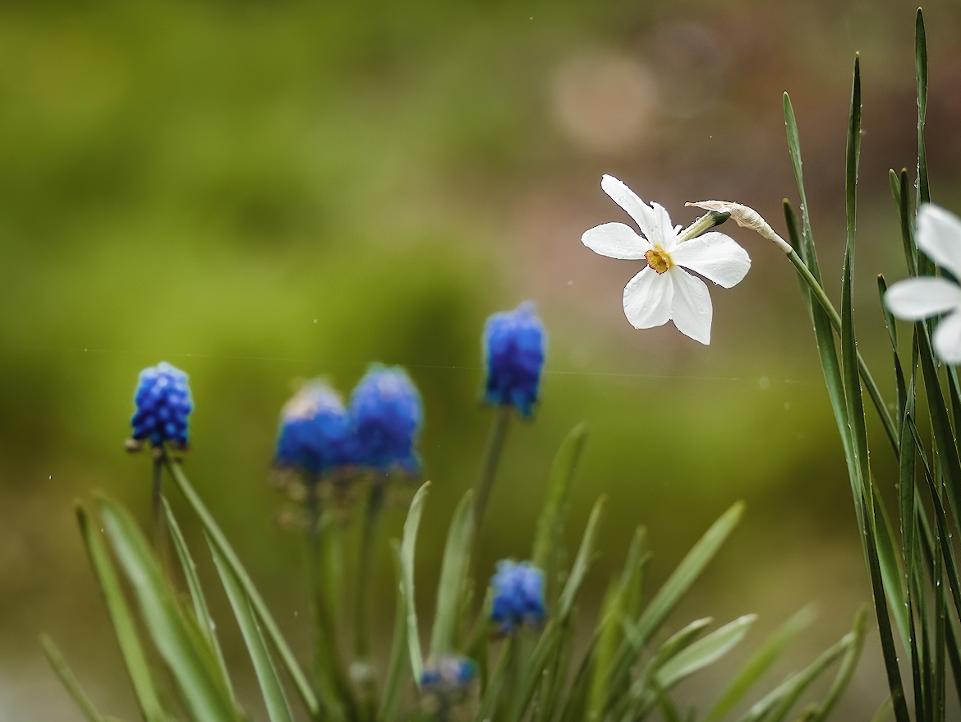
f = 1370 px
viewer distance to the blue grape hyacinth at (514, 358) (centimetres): 39.0
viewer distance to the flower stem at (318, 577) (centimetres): 34.7
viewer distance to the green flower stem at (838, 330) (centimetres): 46.2
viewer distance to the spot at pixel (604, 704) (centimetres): 40.3
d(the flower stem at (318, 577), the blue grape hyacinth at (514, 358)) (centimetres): 8.9
